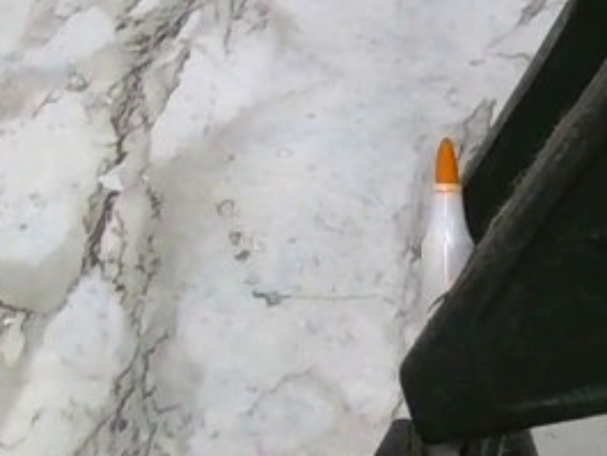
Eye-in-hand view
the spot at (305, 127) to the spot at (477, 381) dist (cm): 23
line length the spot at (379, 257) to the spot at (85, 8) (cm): 14
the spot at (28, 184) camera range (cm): 34
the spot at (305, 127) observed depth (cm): 35
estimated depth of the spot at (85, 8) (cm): 38
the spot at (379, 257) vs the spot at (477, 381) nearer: spot at (477, 381)
